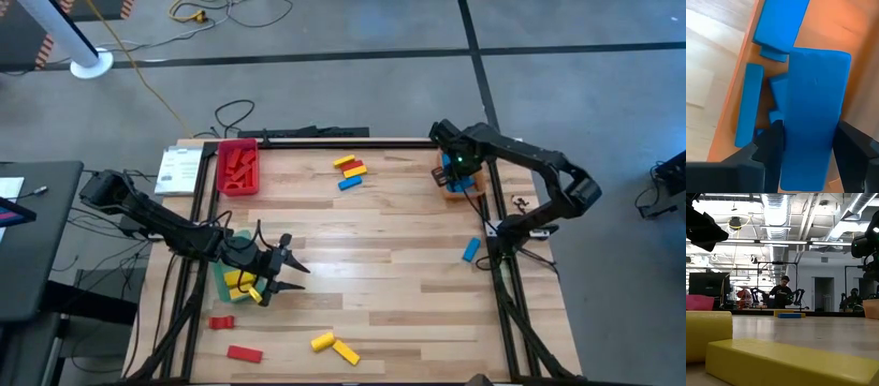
Relative to where the gripper currently aims, the blue block at (813, 116) lies 0.3 centimetres right and 1.6 centimetres up.
